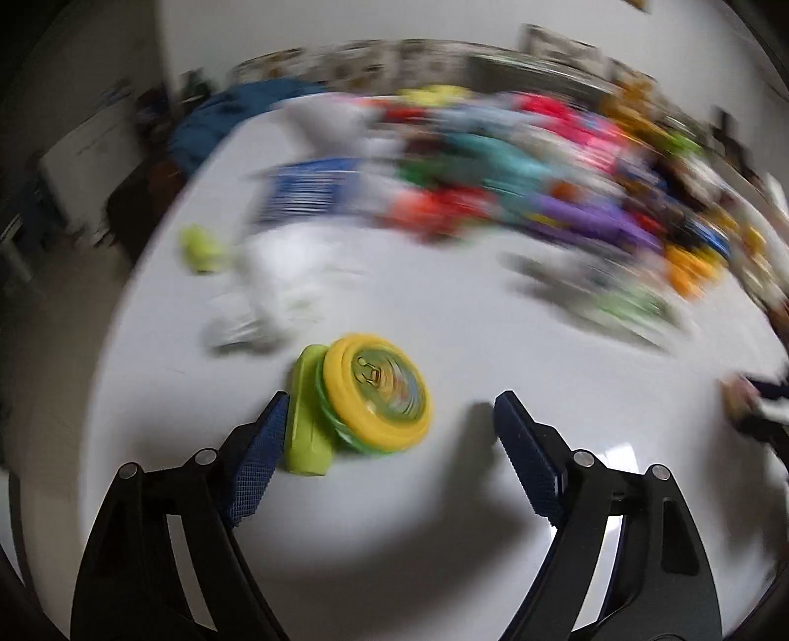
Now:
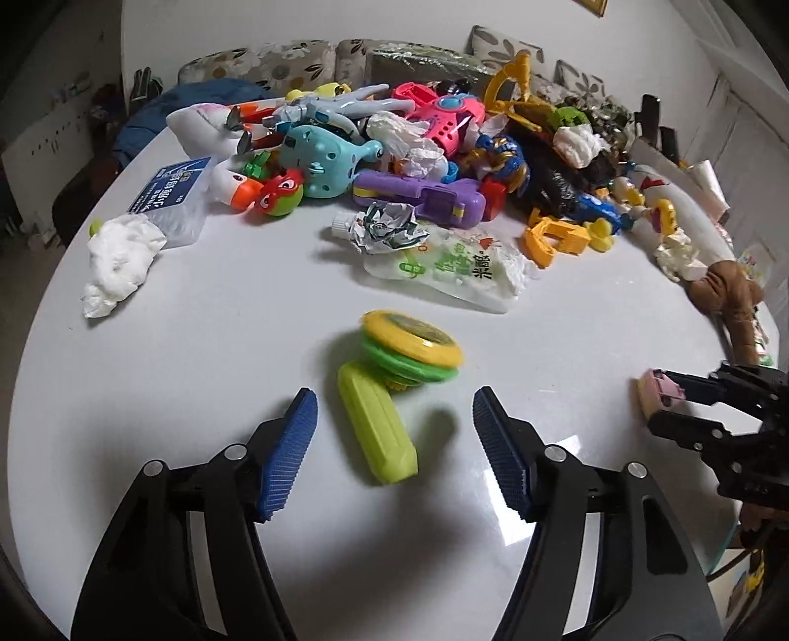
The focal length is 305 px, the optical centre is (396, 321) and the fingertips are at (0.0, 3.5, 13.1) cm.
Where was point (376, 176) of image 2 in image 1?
[555, 204]
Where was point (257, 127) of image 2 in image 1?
[404, 128]
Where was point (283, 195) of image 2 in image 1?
[466, 214]
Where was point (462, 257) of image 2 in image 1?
[644, 299]
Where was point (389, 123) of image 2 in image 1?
[554, 143]
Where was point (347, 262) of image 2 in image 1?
[550, 299]
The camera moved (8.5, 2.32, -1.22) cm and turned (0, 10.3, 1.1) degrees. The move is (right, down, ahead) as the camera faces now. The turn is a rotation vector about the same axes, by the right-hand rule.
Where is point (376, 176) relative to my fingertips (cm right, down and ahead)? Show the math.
Match in image 1: (555, 204)
Lens distortion: too large to triangulate
Depth ≈ 19.6 cm
Right of the camera ≈ -1.4 cm
Down from the camera ≈ -10.1 cm
Offset = (right, down, depth) - fingertips = (-1.4, -10.1, 19.6) - (0.0, 3.5, 13.1) = (-1.4, -13.6, 6.5) cm
Between the fingers? no
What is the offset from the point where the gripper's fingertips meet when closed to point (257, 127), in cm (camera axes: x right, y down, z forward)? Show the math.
Match in image 1: (404, 128)
Lens distortion: too large to triangulate
Depth ≈ 18.9 cm
Right of the camera ≈ -11.1 cm
Down from the camera ≈ -15.6 cm
Offset = (right, down, depth) - fingertips = (-11.1, -15.6, 18.9) - (0.0, 3.5, 13.1) = (-11.1, -19.1, 5.8) cm
Between the fingers? no
